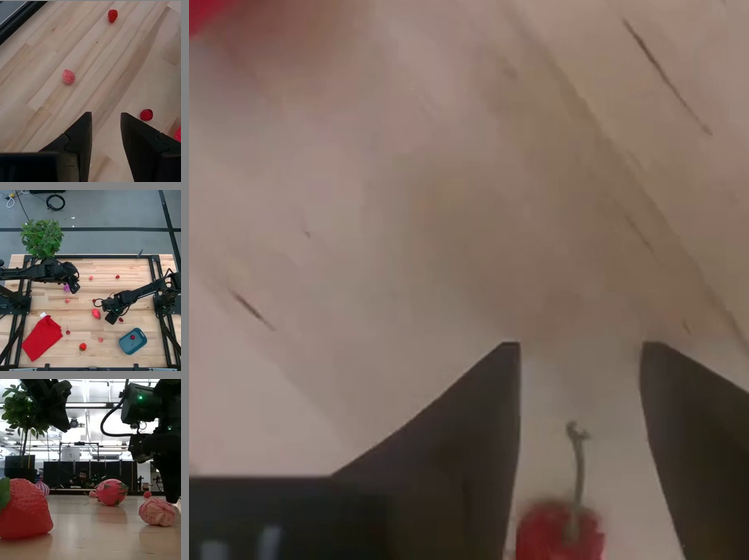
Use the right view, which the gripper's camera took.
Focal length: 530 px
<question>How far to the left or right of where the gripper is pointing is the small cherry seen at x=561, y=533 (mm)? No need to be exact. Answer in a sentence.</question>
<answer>The left-right offset of the small cherry seen at x=561, y=533 with respect to the end effector is 5 mm left.</answer>
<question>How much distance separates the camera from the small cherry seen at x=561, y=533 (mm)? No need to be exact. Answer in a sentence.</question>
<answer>The depth of the small cherry seen at x=561, y=533 is 128 mm.</answer>
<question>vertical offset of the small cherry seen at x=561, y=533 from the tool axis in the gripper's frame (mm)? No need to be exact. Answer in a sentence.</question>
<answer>In the end effector frame, the vertical misalignment between the approach axis and the small cherry seen at x=561, y=533 is 49 mm down.</answer>
